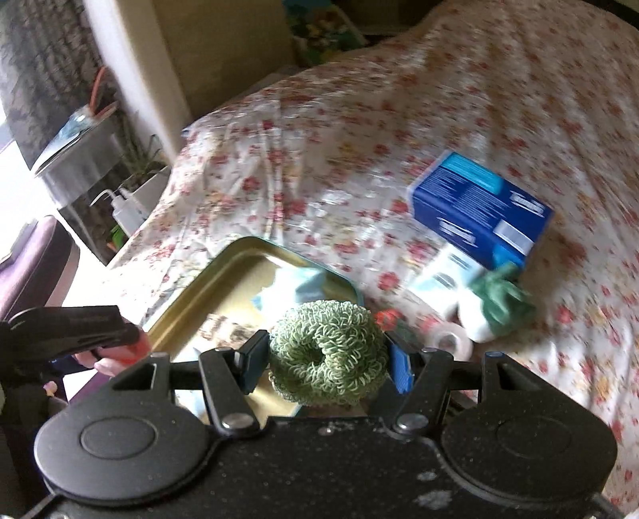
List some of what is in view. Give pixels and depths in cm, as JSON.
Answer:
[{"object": "curly green scrunchie", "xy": [328, 351], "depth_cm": 11.1}, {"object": "tape roll", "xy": [449, 339], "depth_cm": 27.6}, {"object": "small white box", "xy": [443, 276], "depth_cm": 29.9}, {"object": "blue box", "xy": [479, 212], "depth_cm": 28.6}]

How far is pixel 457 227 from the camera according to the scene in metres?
0.31

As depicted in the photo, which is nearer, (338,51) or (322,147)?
(322,147)

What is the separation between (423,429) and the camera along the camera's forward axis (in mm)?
53

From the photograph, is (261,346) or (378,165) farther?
(378,165)

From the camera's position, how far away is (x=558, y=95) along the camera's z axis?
44.4 centimetres

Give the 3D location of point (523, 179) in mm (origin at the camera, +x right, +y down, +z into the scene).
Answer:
(300, -129, 374)

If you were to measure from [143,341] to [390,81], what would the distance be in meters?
0.58

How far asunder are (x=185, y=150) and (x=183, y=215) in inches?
5.09

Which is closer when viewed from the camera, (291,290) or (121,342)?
(121,342)

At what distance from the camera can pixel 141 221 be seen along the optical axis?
657 mm

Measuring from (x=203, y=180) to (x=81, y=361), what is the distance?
1.070ft

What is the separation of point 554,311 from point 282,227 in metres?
0.36

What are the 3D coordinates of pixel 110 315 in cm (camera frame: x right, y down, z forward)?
(-14.5, 3.4, 15.8)

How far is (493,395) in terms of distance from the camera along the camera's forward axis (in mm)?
60

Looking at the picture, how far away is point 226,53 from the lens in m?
0.50

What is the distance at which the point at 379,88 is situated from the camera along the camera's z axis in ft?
1.59

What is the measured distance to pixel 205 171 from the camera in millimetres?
424
